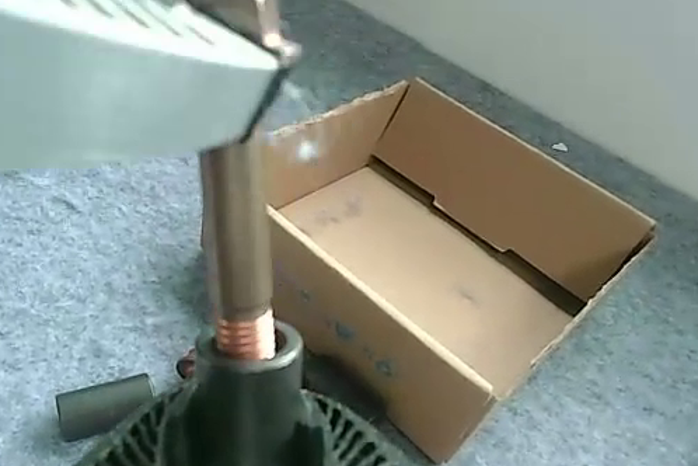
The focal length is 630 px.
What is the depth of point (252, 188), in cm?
9.5
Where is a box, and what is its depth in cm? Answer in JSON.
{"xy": [443, 253], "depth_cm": 33.8}
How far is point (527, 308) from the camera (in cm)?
32.0
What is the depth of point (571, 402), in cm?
28.5
